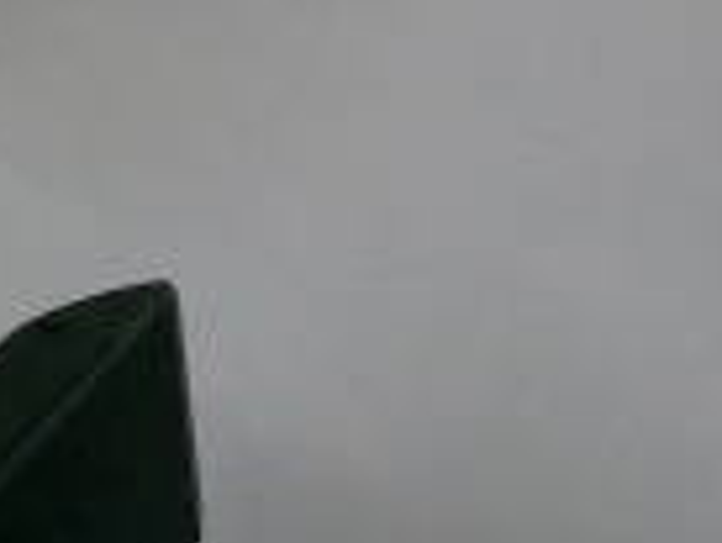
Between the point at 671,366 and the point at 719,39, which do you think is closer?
the point at 671,366

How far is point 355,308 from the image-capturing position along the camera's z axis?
6.05 inches

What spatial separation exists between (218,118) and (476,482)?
7.7 cm

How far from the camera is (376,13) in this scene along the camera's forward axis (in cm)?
19.8

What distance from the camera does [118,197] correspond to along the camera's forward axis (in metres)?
0.17

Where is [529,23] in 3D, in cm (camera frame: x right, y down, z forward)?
(2.9, -4.2, 19.2)

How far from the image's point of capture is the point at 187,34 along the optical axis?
0.20 m

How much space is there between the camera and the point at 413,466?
0.14 metres

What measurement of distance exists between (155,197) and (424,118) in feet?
0.14

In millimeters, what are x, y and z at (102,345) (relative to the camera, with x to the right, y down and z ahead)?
(-18, 5, 85)

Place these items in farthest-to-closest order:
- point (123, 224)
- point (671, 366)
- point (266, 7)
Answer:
point (266, 7), point (123, 224), point (671, 366)

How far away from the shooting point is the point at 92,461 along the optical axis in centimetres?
8.0

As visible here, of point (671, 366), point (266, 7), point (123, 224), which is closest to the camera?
point (671, 366)

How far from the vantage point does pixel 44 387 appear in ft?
0.26

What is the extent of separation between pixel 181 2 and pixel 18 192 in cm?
4.8

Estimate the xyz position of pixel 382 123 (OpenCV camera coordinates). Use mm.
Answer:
(4, -23, 178)

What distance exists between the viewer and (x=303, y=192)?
17.0cm

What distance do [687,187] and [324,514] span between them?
7.1 cm

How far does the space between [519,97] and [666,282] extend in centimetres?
4.4

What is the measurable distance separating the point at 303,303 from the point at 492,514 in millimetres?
41

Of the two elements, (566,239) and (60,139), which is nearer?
(566,239)

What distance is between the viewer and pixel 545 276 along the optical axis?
154 millimetres

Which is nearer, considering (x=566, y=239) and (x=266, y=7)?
(x=566, y=239)
